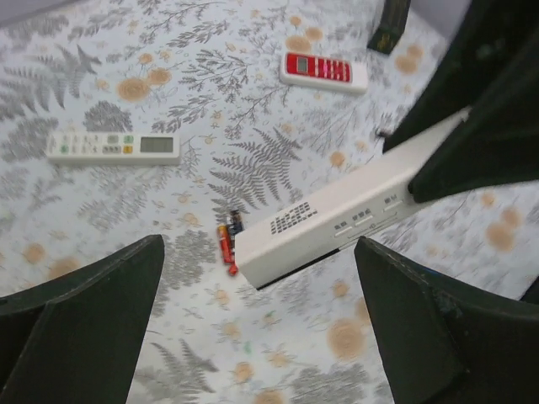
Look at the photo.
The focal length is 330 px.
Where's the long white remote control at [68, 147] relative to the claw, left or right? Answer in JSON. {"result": "left"}
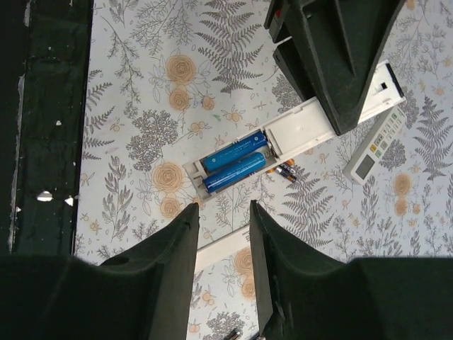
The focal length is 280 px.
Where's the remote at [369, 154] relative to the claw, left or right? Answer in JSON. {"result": "right"}
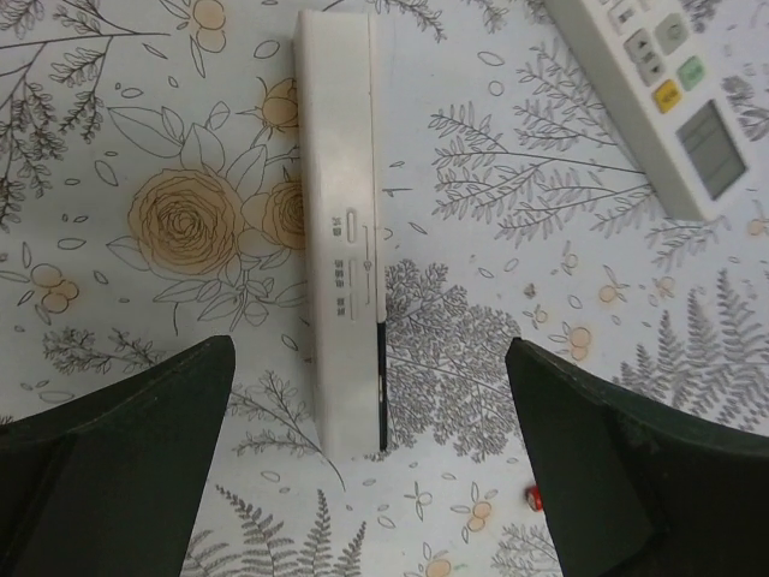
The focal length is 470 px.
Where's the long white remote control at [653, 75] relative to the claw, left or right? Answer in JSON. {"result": "right"}
